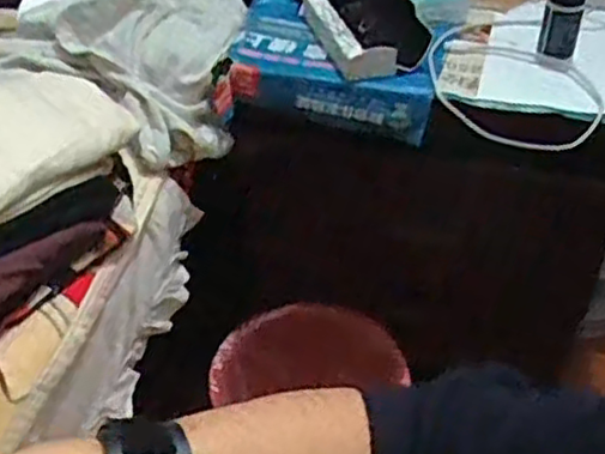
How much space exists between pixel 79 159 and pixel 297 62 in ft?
0.877

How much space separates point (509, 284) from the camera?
3.520 ft

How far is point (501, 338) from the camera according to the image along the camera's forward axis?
1163mm

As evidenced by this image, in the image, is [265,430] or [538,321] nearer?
[265,430]

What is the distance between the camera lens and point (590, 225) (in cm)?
98.0

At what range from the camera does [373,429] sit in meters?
0.374

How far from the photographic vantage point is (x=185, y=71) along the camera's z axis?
0.895 meters

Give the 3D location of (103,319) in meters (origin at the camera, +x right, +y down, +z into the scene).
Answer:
(-0.187, 0.087, 0.768)

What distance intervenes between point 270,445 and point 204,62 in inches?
24.17

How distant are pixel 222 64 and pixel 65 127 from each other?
0.634ft

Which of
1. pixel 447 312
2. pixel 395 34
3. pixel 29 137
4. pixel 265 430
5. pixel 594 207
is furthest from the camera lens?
pixel 447 312

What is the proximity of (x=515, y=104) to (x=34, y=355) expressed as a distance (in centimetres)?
52.4

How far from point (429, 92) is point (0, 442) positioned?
1.725 ft

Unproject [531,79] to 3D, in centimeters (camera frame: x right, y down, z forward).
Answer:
(23.9, -15.4, 86.5)

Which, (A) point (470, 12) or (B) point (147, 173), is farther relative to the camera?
(A) point (470, 12)

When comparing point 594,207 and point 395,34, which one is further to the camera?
point 594,207

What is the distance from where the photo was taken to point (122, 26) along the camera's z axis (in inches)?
34.78

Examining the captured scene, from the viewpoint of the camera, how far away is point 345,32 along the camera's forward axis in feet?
2.843

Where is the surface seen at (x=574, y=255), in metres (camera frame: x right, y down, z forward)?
(0.342, 0.037, 1.033)

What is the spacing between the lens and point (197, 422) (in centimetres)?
36.0

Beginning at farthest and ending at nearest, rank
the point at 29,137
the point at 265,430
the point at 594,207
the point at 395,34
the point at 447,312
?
the point at 447,312, the point at 594,207, the point at 395,34, the point at 29,137, the point at 265,430

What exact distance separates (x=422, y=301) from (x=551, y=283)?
17.0 cm

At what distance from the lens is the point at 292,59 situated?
0.883 m
